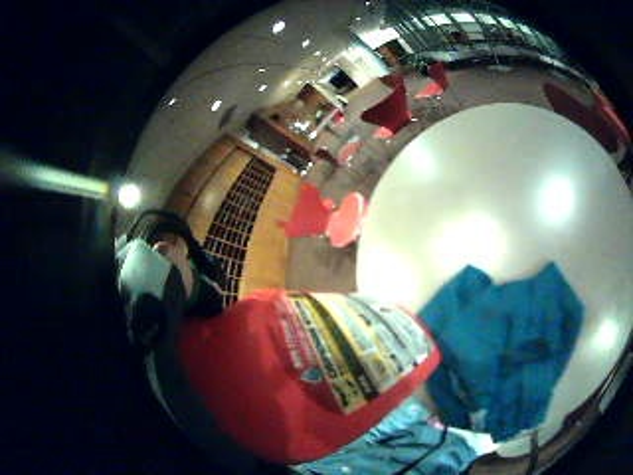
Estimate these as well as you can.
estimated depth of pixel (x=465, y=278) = 23 centimetres
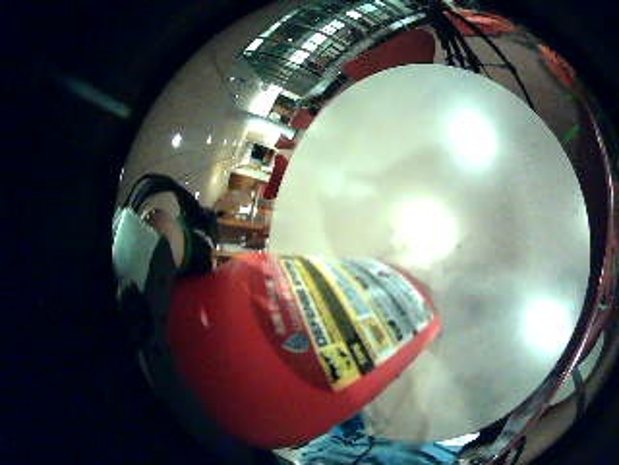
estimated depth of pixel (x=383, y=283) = 9 centimetres
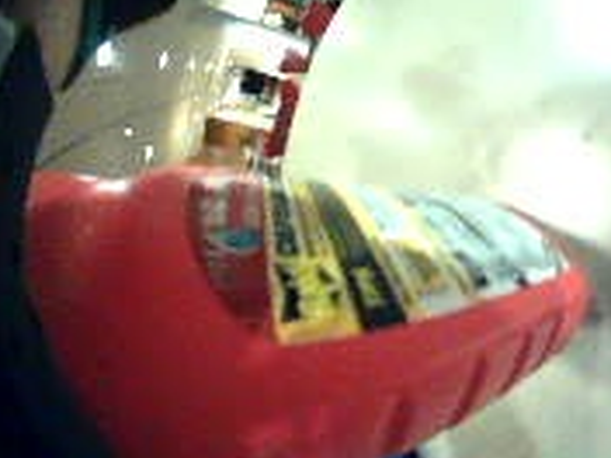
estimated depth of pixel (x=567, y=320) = 6 centimetres
